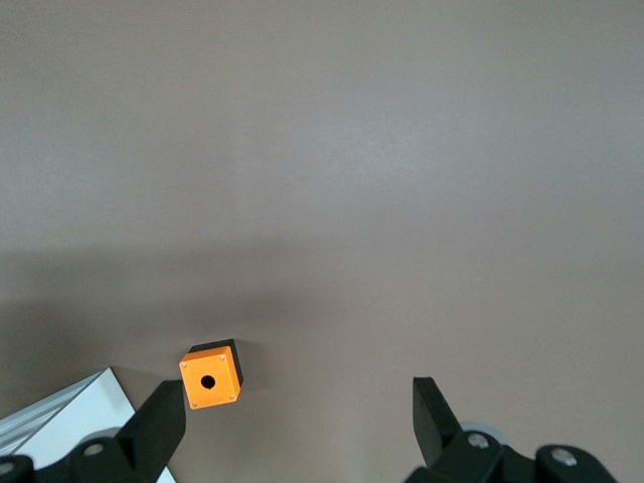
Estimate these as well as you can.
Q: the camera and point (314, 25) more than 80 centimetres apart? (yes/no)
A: no
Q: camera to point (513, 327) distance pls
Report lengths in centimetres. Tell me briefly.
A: Seen from the camera, point (513, 327) lies at a depth of 64.6 centimetres.
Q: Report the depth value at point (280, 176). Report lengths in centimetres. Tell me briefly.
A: Point (280, 176) is at a depth of 60.5 centimetres.
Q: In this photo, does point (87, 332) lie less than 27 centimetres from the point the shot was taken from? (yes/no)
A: no
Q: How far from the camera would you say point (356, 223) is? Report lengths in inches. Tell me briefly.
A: Measured from the camera, point (356, 223) is 24.3 inches away.
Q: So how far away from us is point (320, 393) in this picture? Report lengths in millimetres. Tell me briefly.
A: The distance between the lens and point (320, 393) is 659 millimetres.
